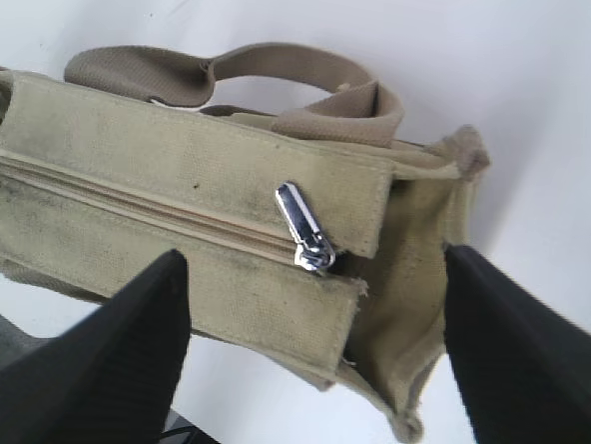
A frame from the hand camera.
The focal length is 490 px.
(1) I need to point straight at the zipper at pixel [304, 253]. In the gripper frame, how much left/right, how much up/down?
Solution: left 0.4 centimetres, down 3.2 centimetres
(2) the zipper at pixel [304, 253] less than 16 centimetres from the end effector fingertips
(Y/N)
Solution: Y
